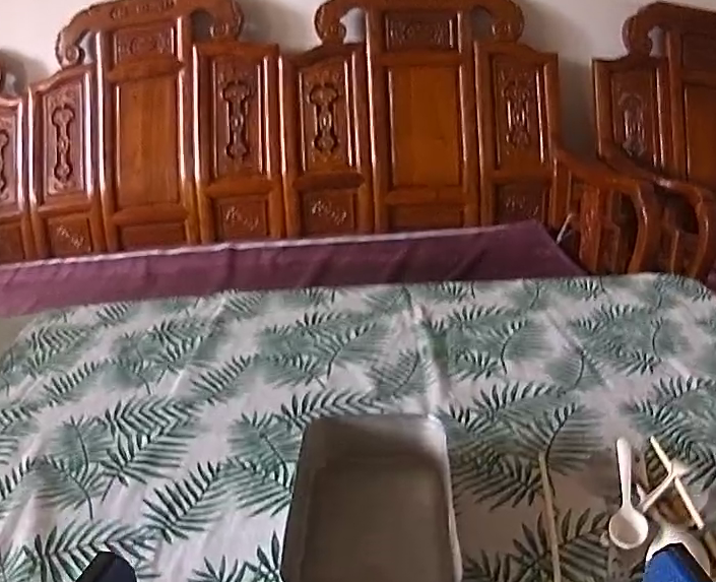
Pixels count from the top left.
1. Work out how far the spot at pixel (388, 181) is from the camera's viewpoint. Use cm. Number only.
155
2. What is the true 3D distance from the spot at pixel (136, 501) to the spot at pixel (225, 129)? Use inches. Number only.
46
